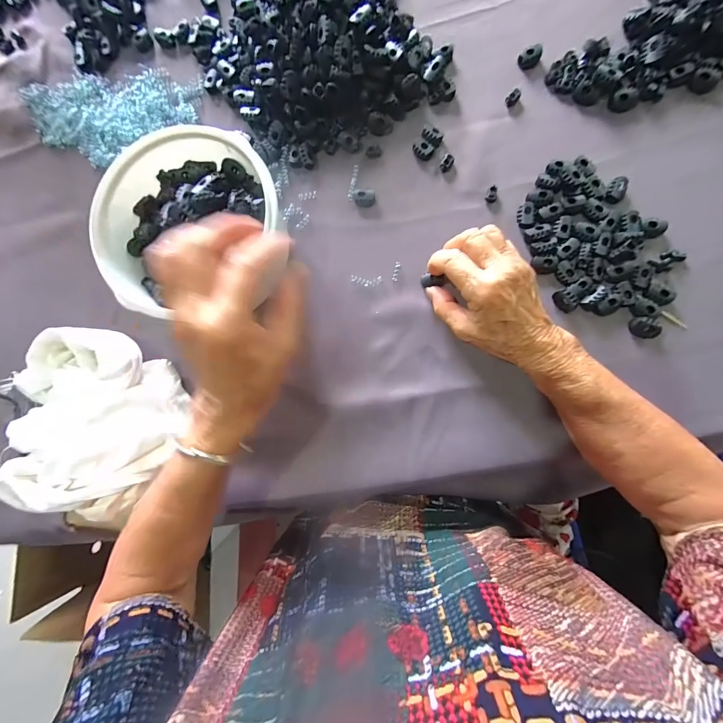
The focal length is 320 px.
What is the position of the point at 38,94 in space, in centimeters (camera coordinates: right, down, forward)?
(-37.1, -30.7, 37.2)

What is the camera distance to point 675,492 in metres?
0.239

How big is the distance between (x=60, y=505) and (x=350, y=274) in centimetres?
32.4

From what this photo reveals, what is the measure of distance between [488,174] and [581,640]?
378 mm

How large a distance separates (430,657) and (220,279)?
0.829 ft

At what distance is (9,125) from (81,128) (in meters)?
0.099

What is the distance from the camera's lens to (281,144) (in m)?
0.336

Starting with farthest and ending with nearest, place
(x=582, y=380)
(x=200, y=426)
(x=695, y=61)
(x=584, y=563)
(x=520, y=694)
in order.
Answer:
1. (x=584, y=563)
2. (x=695, y=61)
3. (x=582, y=380)
4. (x=200, y=426)
5. (x=520, y=694)

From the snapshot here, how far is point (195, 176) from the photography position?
287mm

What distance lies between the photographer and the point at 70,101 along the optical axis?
36.8 centimetres

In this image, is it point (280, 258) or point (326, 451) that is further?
point (326, 451)

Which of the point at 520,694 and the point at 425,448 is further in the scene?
the point at 425,448

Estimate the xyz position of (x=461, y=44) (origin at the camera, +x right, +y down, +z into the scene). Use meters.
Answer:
(0.101, -0.321, 0.328)

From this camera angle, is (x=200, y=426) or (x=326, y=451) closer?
(x=200, y=426)

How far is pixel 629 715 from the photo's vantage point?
0.154m

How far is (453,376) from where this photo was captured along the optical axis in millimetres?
309

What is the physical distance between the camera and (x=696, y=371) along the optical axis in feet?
0.966

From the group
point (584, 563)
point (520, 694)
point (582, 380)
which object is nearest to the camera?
point (520, 694)

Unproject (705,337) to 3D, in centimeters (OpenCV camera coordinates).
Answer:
(31.1, -2.1, 29.3)

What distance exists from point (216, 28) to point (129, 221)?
0.245 meters

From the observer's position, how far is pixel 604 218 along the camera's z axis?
296 millimetres

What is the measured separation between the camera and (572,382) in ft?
0.841

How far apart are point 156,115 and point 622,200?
48.5cm
